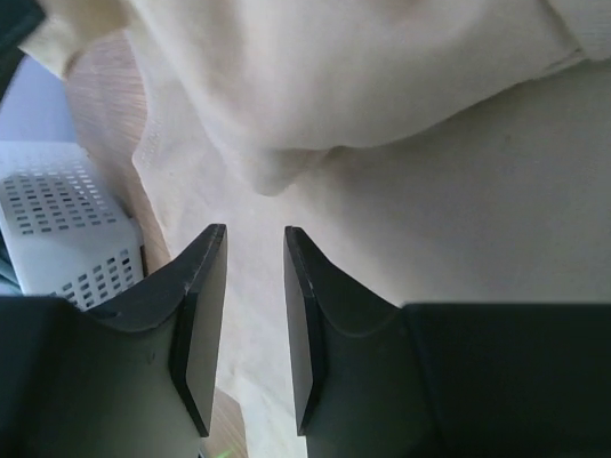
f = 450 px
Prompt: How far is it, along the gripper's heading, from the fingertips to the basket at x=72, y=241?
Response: about 11.7 centimetres

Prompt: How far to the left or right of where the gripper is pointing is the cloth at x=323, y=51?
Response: right by 1.8 centimetres

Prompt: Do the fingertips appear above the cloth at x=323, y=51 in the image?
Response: no

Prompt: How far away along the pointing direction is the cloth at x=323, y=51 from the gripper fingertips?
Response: about 0.9 centimetres

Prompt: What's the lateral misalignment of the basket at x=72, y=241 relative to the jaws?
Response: left by 15.4 centimetres

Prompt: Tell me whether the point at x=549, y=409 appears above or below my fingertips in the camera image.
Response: below

